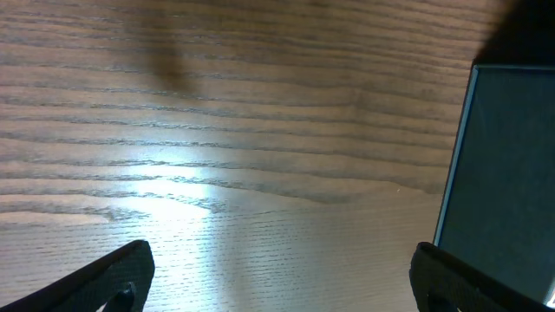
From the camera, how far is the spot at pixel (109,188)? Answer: 16.4 centimetres
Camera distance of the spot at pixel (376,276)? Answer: 23.9 centimetres
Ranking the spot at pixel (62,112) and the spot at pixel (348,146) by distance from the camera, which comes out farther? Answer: The spot at pixel (348,146)
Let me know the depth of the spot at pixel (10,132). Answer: 14.2 centimetres
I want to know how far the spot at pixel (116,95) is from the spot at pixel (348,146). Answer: 14.0 centimetres
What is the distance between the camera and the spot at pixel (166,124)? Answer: 15.8 centimetres
